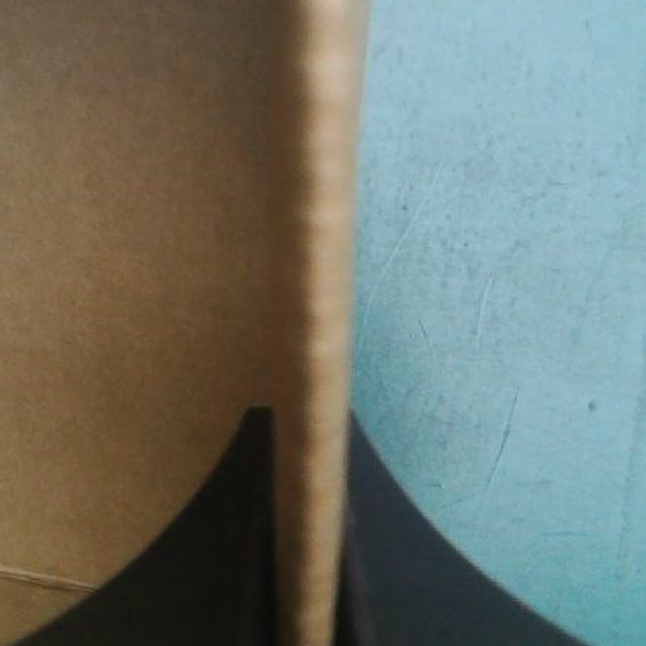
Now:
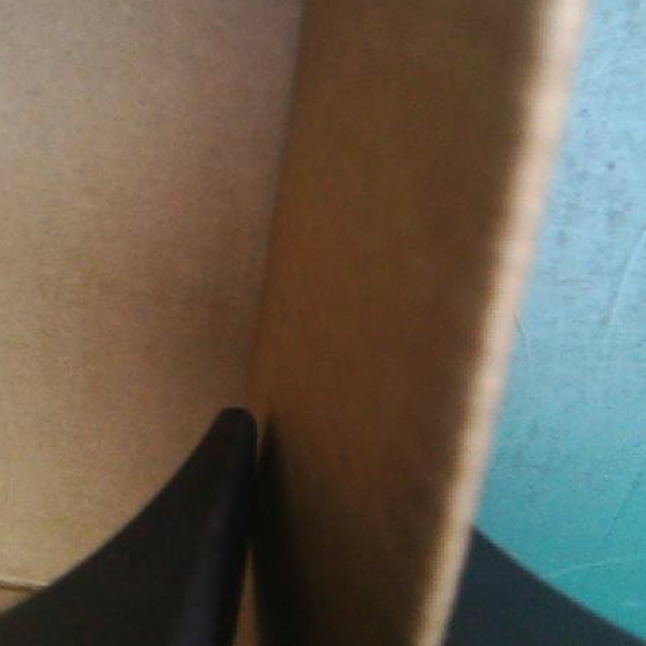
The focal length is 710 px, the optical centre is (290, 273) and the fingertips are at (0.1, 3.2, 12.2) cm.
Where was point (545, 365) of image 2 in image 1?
[443, 358]
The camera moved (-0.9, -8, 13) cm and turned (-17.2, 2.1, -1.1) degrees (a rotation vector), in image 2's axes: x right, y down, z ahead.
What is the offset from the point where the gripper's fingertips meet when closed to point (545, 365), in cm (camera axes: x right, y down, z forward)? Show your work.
Same point in image 1: (443, 358)
Lens distortion: small
Without the rotation = (443, 358) rotated by (17.2, -2.1, 1.1) degrees = (417, 146)
Shift in y = 146 − 365 = -219 px
Pixels from centre = 146 − 273 = -127 px
Depth = (focal length × move down − pixels from centre × move ahead) ÷ shift = (710 × (-8) − (-127) × 13) ÷ (-219) = (-5680 − (-1651)) ÷ (-219) = -4029 ÷ (-219) = 18.4 cm
Right of the camera = (x − centre x) × depth ÷ focal length = (545 − 290) × 18.4 ÷ 710 = 6.6 cm
Down from the camera = (y − centre y) × depth ÷ focal length = (365 − 273) × 18.4 ÷ 710 = 2.4 cm
From the fingertips = (right, down, depth) − fingertips = (6.6, 2.4, 18.4) − (0.1, 3.2, 12.2) = (6.5, -0.8, 6.2) cm
Between the fingers? no
